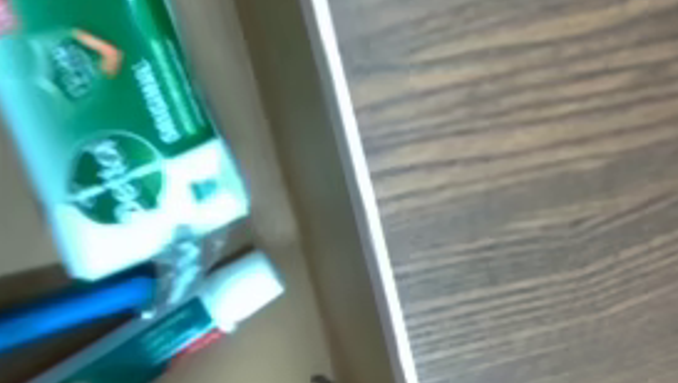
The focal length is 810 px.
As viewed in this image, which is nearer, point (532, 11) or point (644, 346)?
point (532, 11)

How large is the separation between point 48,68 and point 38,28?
0.011 m

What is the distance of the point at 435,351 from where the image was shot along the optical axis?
11.80 inches

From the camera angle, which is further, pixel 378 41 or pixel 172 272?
pixel 378 41

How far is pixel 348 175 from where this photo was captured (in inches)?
6.50

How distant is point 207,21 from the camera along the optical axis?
24.5 centimetres

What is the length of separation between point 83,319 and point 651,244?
0.207 m

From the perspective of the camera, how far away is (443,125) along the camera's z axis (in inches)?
10.88

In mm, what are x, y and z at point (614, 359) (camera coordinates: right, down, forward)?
(105, 65, 322)

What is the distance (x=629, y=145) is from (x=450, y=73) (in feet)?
0.243

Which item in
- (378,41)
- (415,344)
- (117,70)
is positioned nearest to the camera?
(117,70)

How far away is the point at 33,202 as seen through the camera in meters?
0.244

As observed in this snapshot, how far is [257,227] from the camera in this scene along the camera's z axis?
267 mm

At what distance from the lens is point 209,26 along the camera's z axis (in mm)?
245

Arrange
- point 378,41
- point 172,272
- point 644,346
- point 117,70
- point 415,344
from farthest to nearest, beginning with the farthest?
point 644,346, point 415,344, point 378,41, point 172,272, point 117,70

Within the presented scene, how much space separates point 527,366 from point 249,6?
175 millimetres

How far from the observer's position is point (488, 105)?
0.279 metres

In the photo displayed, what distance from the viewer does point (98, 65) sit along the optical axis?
0.212 m

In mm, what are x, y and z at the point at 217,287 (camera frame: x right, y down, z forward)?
(-39, 30, 250)

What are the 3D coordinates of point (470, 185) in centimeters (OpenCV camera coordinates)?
(4.4, -0.2, 28.5)

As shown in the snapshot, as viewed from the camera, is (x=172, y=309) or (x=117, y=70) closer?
(x=117, y=70)

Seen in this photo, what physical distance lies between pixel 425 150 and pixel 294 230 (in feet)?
0.170

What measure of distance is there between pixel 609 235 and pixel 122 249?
0.178 meters
